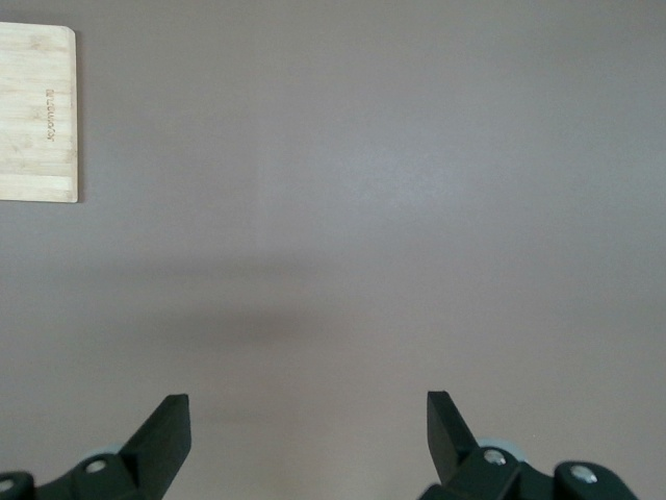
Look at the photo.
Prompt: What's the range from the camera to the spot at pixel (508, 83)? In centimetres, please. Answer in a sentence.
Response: The distance between the lens and the spot at pixel (508, 83) is 57.5 cm.

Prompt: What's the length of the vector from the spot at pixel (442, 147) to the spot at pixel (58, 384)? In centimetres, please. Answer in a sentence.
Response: The vector from the spot at pixel (442, 147) to the spot at pixel (58, 384) has a length of 68.4 cm.

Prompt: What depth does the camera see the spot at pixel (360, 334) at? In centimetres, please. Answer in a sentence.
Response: Relative to the camera, the spot at pixel (360, 334) sits at a depth of 61.2 cm.

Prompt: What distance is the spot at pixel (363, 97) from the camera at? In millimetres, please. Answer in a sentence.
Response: The range from the camera to the spot at pixel (363, 97) is 575 mm.

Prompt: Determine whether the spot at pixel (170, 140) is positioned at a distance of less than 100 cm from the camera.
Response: yes

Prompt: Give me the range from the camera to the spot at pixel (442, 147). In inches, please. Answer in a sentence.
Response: Measured from the camera, the spot at pixel (442, 147) is 23.0 in away.

